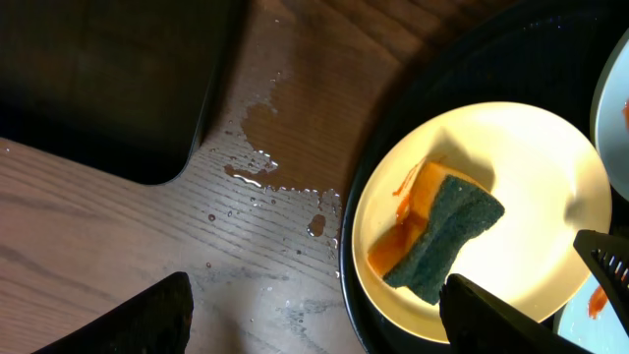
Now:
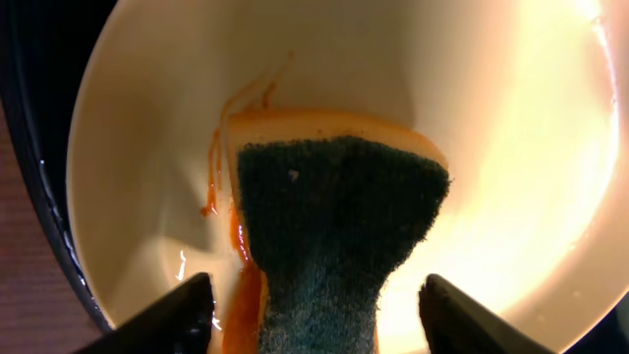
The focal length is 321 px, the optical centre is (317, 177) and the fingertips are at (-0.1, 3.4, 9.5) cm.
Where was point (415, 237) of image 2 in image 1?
[485, 227]
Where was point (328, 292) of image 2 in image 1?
[440, 240]
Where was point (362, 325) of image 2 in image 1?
[451, 255]
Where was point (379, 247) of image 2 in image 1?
[471, 226]
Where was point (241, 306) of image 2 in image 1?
[391, 240]
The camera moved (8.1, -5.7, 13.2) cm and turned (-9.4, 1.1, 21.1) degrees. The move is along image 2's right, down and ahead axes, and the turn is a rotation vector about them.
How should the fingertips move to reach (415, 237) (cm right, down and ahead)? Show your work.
Match in image 1: (485, 227)
Lens distortion: small
With the camera's turn undone = (485, 227) rotated by (9.4, -1.1, -21.1) degrees = (475, 113)
Shift in y = 113 - 237 = -124 px
Pixels from centre = 113 - 177 = -64 px
Depth = (focal length · move down - pixels from centre · move ahead) / shift = (321 · (-5.7) - (-64) · 13.2) / (-124) = (-1829.7 - (-844.8)) / (-124) = -984.9 / (-124) = 7.9 cm
Right of the camera = (x - centre x) · depth / focal length = (415 - 317) · 7.9 / 321 = 2.4 cm
Down from the camera = (y - centre y) · depth / focal length = (237 - 177) · 7.9 / 321 = 1.5 cm
From the fingertips = (right, down, depth) - fingertips = (2.4, 1.5, 7.9) - (-0.1, 3.4, 9.5) = (2.5, -1.9, -1.6) cm
Between the fingers? no
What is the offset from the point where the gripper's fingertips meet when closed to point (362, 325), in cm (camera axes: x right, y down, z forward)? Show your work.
Match in image 1: (451, 255)
Lens distortion: small
With the camera's turn undone = (451, 255) rotated by (9.4, -1.1, -21.1) degrees = (451, 151)
Shift in y = 151 - 325 = -174 px
Pixels from centre = 151 - 177 = -26 px
Depth = (focal length · move down - pixels from centre · move ahead) / shift = (321 · (-5.7) - (-26) · 13.2) / (-174) = (-1829.7 - (-343.2)) / (-174) = -1486.5 / (-174) = 8.5 cm
Right of the camera = (x - centre x) · depth / focal length = (362 - 317) · 8.5 / 321 = 1.2 cm
Down from the camera = (y - centre y) · depth / focal length = (325 - 177) · 8.5 / 321 = 3.9 cm
From the fingertips = (right, down, depth) - fingertips = (1.2, 3.9, 8.5) - (-0.1, 3.4, 9.5) = (1.3, 0.5, -1.0) cm
Between the fingers? yes
